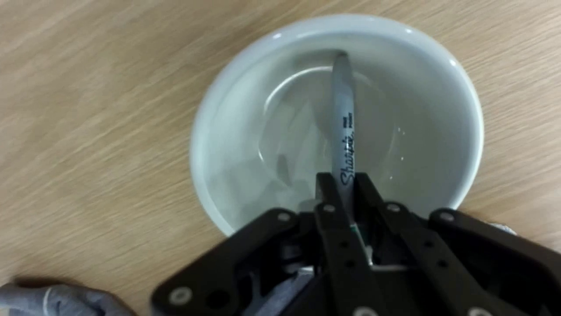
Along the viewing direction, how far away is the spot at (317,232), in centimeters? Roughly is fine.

11

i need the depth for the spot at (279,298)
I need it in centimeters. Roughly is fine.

25

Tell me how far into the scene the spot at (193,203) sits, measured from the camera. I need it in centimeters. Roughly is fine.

23

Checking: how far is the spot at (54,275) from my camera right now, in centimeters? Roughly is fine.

27

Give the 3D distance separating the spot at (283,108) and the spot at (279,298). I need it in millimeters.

151

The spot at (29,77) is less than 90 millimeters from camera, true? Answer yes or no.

no

